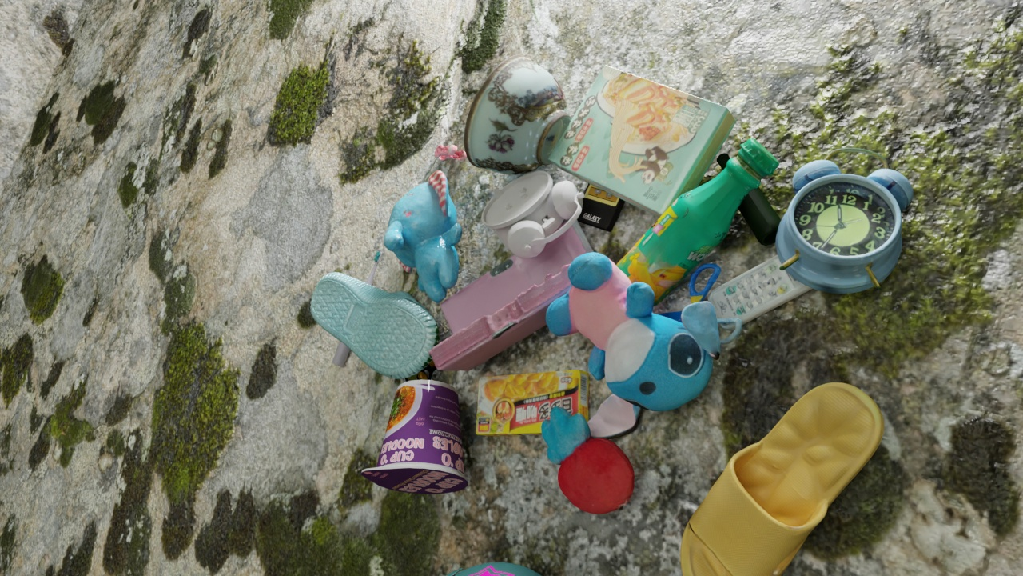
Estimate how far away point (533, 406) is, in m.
0.90
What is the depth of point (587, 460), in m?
0.80
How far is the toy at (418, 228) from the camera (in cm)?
104.0
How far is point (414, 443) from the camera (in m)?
0.89
